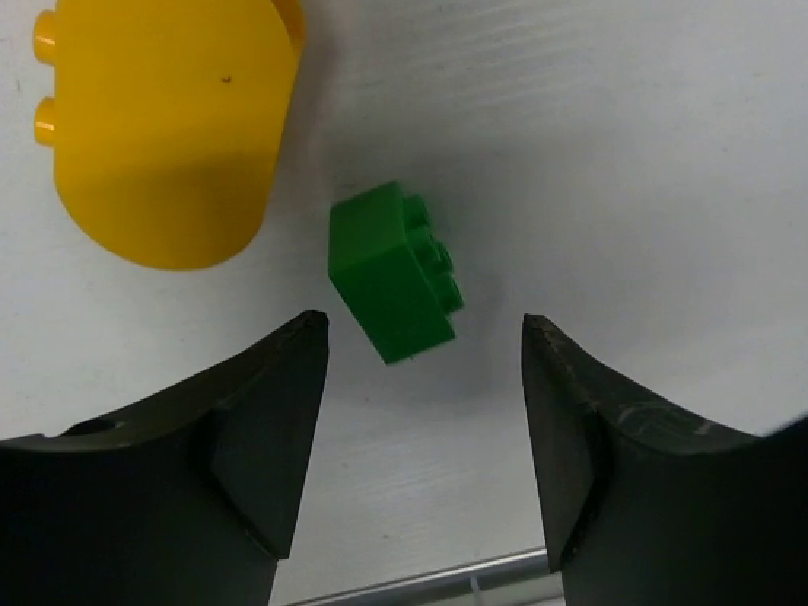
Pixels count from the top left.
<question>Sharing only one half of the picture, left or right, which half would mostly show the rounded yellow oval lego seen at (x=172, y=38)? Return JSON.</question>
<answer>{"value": "left"}</answer>
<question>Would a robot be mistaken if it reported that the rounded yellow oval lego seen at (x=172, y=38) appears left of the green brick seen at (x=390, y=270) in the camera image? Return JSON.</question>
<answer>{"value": "no"}</answer>
